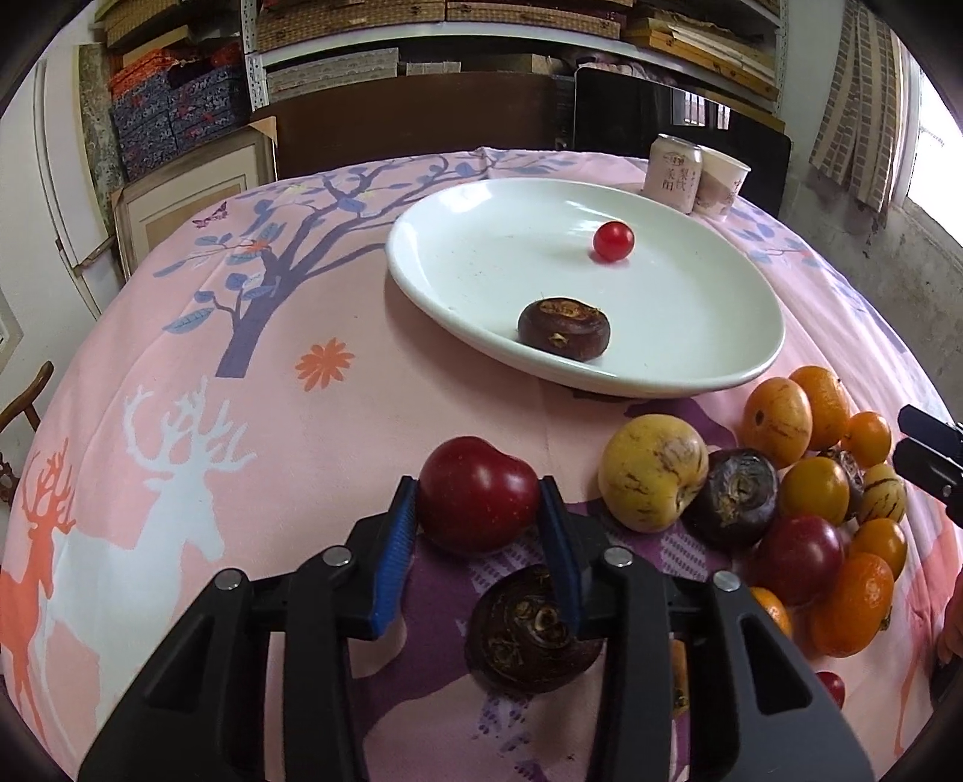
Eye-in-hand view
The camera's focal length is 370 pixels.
Question: If a photographer sorted just the cherry tomato at (x=613, y=240) and the dark red plum into near and far layers, would the dark red plum go in the foreground or the background?
Answer: the foreground

Question: To get the cherry tomato at (x=613, y=240) sharp after focusing on the dark red plum, would the focus have to move closer in?
Answer: no

